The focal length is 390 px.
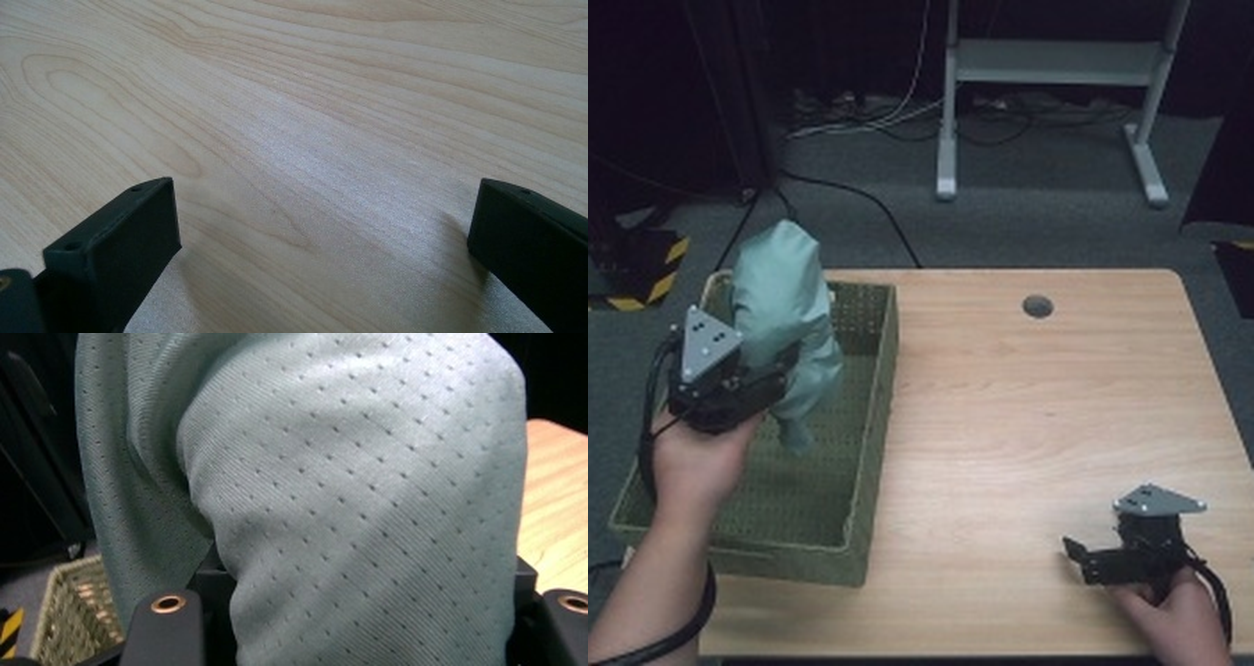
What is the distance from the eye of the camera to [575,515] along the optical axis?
460 mm

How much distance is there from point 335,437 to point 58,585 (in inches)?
12.12

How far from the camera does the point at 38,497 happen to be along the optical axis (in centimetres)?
123.6

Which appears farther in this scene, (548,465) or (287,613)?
(548,465)

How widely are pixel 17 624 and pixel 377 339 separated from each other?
1.300 metres

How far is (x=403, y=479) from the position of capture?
0.060 meters

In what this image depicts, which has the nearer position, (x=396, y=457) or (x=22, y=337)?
(x=396, y=457)

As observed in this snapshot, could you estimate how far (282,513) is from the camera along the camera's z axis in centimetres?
6.4

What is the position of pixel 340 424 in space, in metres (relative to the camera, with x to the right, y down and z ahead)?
(0.008, -0.012, 0.062)

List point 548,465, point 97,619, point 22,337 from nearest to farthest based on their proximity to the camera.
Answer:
point 97,619 → point 548,465 → point 22,337

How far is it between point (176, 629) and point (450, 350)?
0.065m

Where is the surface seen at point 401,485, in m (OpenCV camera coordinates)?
(0.017, -0.002, 0.060)

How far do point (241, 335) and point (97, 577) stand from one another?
1.019ft

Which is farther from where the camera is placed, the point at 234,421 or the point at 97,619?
the point at 97,619

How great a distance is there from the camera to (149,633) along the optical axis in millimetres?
62

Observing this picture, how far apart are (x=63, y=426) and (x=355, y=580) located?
1405 mm

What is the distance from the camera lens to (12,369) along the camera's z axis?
1103 millimetres

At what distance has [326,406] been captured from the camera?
63 mm

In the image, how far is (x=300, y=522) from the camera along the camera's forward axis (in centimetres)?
6.3

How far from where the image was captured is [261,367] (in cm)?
6.7

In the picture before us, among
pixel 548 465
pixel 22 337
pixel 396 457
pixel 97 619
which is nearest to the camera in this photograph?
pixel 396 457

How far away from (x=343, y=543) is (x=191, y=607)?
3.0 cm

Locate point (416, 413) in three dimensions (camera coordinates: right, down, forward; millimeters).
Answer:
(20, -14, 62)
